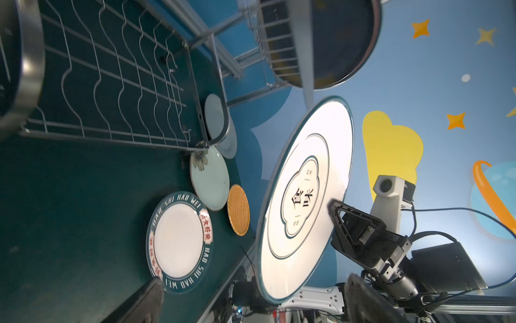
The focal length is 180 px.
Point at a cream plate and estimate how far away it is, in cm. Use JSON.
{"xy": [310, 175], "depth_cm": 20.3}
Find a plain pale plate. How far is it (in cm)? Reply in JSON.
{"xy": [210, 179], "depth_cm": 54.7}
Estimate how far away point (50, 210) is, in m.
0.220
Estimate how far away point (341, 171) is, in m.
0.264
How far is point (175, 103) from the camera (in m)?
0.450
